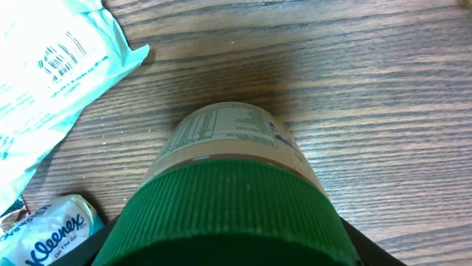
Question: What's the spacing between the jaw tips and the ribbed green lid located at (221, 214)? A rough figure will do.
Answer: It's 5 centimetres.

